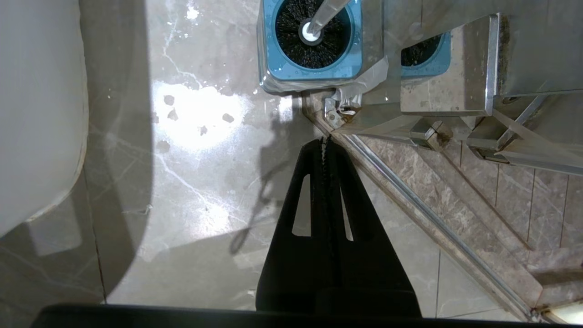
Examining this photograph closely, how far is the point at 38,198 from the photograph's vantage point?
0.383 meters

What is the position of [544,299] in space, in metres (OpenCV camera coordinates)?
(0.498, 0.265, 0.571)

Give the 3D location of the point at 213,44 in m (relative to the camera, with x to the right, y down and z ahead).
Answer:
(-0.121, -0.183, 0.441)

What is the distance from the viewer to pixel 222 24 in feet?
1.440

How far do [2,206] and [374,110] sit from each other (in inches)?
17.04

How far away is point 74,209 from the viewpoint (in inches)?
17.31

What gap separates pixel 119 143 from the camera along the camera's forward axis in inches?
17.20

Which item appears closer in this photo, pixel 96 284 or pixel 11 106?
pixel 11 106

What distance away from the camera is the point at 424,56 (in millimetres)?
211

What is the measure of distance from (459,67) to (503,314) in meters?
0.665

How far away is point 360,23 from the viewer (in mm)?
297

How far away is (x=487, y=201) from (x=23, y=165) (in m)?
0.709

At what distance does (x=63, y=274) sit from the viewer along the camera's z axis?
452mm

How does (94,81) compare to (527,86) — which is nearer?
(527,86)

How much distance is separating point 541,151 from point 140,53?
1.551 feet

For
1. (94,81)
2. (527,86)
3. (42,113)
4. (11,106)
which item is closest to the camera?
(527,86)

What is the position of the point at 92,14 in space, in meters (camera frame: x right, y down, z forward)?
(-0.281, -0.212, 0.405)

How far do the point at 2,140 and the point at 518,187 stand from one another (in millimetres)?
774

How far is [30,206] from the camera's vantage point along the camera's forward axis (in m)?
0.378

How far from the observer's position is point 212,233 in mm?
483

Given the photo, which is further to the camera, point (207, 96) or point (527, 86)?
point (207, 96)

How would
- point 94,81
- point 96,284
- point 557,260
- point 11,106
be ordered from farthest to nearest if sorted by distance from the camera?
point 557,260
point 96,284
point 94,81
point 11,106

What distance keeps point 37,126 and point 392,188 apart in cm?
49.7
